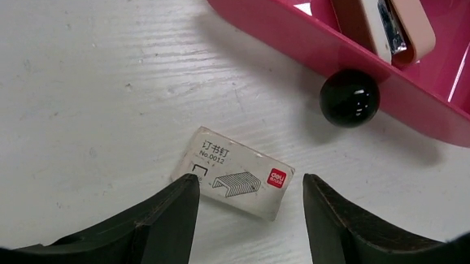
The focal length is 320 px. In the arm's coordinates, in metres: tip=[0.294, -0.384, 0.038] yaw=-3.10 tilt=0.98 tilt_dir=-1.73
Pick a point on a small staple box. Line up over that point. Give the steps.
Small staple box: pixel (237, 183)
Spot straight below the gripper: (240, 177)
Error right in the image ~ -0.001 m
Error up in the image ~ -0.003 m
Image right, in the arm's axes = (cos(yaw), sin(yaw)) = (cos(-3.10), sin(-3.10)) = (-0.999, -0.042)
Image up, in the arm's axes = (-sin(yaw), cos(yaw)) = (0.042, -0.999)
Move = error right * image right + error up * image up = -0.001 * (-0.999, -0.042) + (-0.003) * (0.042, -0.999) = (0.001, 0.003) m
Goal = tip + move = (0.294, -0.384) + (0.001, 0.003) = (0.295, -0.381) m
Length of the move = sqrt(0.001**2 + 0.003**2) = 0.003 m
Lined up before moving (within 0.02 m)? 0.003 < 0.02, so yes
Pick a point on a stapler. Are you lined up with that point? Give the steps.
Stapler: pixel (382, 3)
Spot straight below the gripper: (240, 177)
Error right in the image ~ 0.067 m
Error up in the image ~ 0.088 m
Image right, in the arm's axes = (cos(yaw), sin(yaw)) = (cos(-3.10), sin(-3.10)) = (-0.999, -0.042)
Image up, in the arm's axes = (-sin(yaw), cos(yaw)) = (0.042, -0.999)
Move = error right * image right + error up * image up = 0.067 * (-0.999, -0.042) + 0.088 * (0.042, -0.999) = (-0.063, -0.091) m
Goal = tip + move = (0.294, -0.384) + (-0.063, -0.091) = (0.231, -0.475) m
Length of the move = sqrt((-0.063)**2 + (-0.091)**2) = 0.111 m
Lined up (within 0.02 m)? 0.111 >= 0.02, so no
